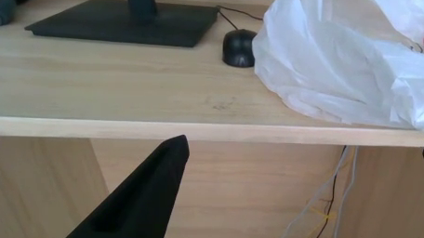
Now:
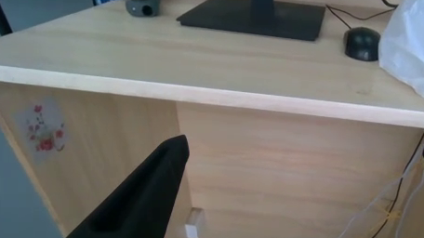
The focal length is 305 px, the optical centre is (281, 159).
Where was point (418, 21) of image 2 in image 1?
[279, 23]
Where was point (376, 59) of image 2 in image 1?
[252, 64]
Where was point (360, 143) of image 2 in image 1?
[288, 146]
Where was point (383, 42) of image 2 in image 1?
[254, 46]
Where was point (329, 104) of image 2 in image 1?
[175, 125]
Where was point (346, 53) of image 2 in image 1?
[223, 59]
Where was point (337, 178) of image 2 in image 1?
[272, 183]
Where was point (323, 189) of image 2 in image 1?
[258, 195]
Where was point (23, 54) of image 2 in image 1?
out of view
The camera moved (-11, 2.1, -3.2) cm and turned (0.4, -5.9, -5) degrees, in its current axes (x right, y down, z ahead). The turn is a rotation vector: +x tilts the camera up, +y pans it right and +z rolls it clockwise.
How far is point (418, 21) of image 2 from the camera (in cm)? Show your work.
Same point in image 1: (279, 23)
Lens distortion: small
Corrected for the turn = (279, 23) rotated by (-0.4, 5.9, 5) degrees = (322, 26)
Disparity in x = 322 − 418 = -96 px
Pixels from centre = 322 − 281 = 41 px
Depth = (focal length × move right − pixels from centre × move ahead) / disparity = (305 × (-11) − 41 × (-3.2)) / (-96) = (-3355 − (-131.2)) / (-96) = -3223.8 / (-96) = 33.6 cm
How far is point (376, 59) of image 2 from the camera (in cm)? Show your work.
Same point in image 1: (252, 64)
Lens distortion: small
Corrected for the turn = (252, 64) rotated by (-0.4, 5.9, 5) degrees = (292, 66)
Disparity in x = 292 − 376 = -84 px
Pixels from centre = 292 − 281 = 11 px
Depth = (focal length × move right − pixels from centre × move ahead) / disparity = (305 × (-11) − 11 × (-3.2)) / (-84) = (-3355 − (-35.2)) / (-84) = -3319.8 / (-84) = 39.5 cm
